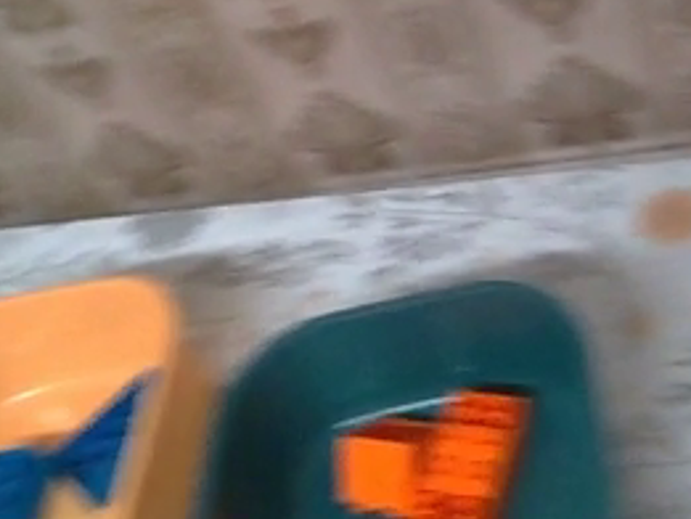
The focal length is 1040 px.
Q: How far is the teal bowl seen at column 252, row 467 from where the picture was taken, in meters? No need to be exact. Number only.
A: 0.46
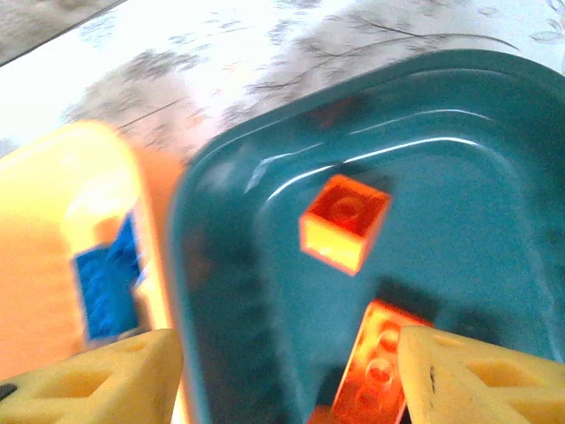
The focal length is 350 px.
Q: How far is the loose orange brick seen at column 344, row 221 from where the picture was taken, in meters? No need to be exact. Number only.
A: 0.16
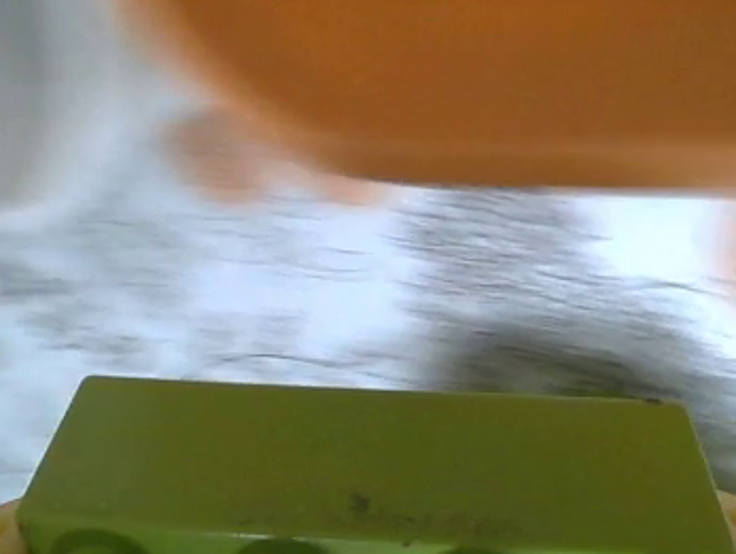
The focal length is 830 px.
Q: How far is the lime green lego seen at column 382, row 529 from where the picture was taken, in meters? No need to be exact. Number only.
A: 0.07
